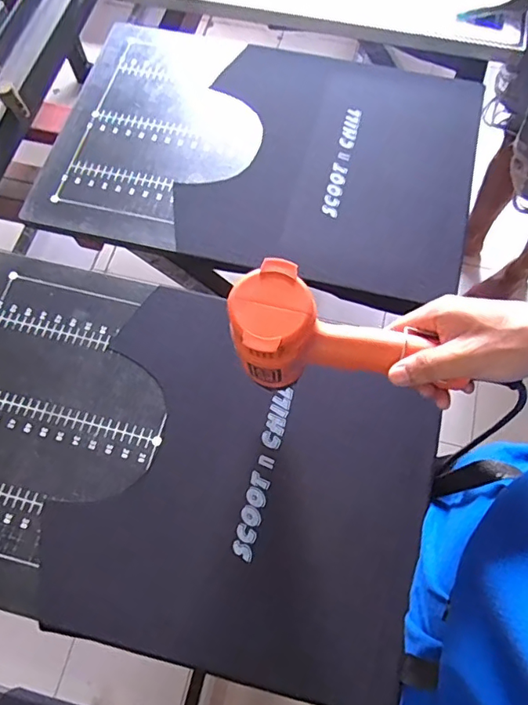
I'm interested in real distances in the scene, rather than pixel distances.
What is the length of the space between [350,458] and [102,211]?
0.481 metres

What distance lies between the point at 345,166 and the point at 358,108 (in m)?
0.099

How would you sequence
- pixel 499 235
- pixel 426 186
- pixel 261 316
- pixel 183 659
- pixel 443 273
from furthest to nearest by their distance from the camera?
pixel 499 235 > pixel 426 186 > pixel 443 273 > pixel 183 659 > pixel 261 316

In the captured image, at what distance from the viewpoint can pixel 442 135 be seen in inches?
29.33

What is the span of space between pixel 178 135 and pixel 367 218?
1.022 feet

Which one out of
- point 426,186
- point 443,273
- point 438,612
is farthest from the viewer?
point 426,186

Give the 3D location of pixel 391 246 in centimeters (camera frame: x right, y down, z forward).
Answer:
(17.6, -14.5, 69.9)

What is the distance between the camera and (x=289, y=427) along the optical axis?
0.579 meters

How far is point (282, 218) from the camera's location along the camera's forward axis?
714mm

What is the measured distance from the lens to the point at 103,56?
0.850m

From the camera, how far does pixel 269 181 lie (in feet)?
2.426

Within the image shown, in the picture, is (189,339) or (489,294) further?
(489,294)

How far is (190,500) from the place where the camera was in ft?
1.831

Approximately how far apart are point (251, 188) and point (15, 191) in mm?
440

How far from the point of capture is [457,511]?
480 millimetres

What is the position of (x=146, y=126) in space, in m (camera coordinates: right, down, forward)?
(-0.177, -0.340, 0.785)

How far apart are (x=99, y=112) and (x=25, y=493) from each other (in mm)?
574

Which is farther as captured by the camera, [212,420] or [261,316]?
[212,420]

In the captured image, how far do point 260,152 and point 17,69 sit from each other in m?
0.434

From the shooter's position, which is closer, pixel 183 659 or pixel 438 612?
pixel 438 612

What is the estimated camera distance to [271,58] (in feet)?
2.773

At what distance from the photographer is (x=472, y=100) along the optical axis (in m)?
0.778

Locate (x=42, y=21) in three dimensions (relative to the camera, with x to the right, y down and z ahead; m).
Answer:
(-0.365, -0.545, 0.870)
